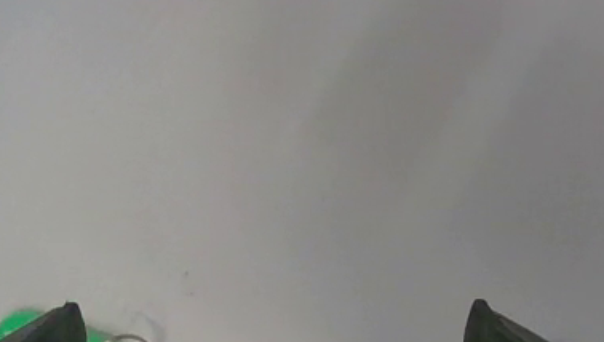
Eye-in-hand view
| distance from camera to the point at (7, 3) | 259 millimetres |
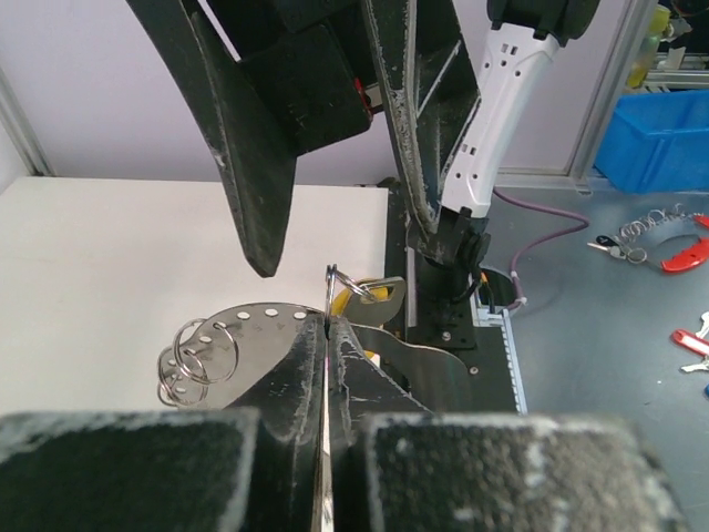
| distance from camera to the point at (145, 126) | 855 millimetres |
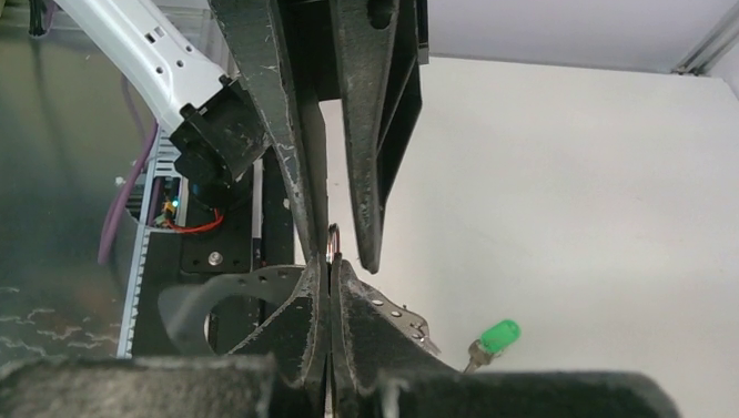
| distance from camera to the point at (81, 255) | 458 millimetres |
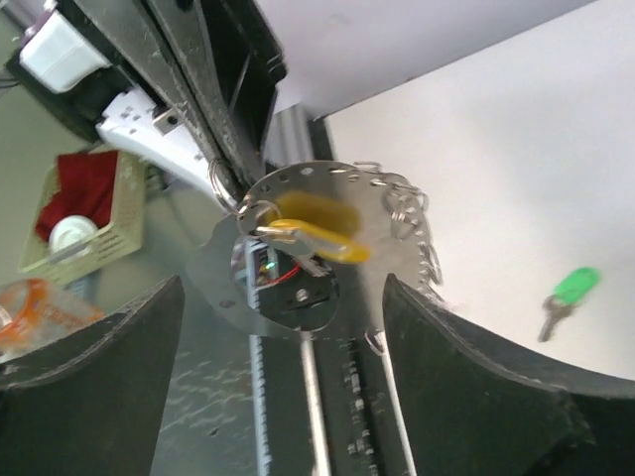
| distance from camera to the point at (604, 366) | 415 millimetres |
